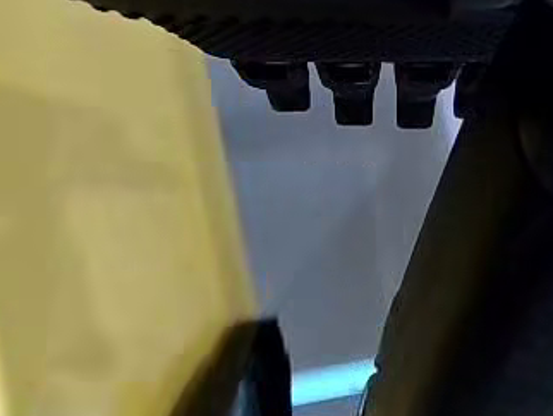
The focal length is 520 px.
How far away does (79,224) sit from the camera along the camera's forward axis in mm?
153

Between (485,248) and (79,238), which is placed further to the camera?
(79,238)

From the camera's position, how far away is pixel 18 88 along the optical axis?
5.46 inches

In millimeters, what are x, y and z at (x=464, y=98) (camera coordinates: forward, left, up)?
(134, -51, 30)

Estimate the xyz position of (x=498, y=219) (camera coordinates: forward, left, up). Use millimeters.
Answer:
(60, -27, -2)

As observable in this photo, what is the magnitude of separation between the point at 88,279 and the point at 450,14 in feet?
0.393

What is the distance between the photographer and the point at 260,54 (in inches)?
3.57

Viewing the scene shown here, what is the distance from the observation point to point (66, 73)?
0.156 m

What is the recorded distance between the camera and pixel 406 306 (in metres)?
0.081

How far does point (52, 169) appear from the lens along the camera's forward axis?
14.7 centimetres

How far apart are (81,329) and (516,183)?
0.389 ft

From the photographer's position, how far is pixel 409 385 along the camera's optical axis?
0.256ft

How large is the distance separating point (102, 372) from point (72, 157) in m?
0.056

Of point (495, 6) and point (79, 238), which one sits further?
point (79, 238)

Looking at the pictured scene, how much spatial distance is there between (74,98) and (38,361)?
0.068m

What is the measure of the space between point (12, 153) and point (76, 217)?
2.4 cm

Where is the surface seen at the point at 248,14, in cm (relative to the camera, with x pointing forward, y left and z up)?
(7.1, 0.4, 2.6)

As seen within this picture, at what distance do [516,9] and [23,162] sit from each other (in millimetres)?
118

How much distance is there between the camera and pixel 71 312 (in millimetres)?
143

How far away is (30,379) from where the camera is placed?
131 millimetres
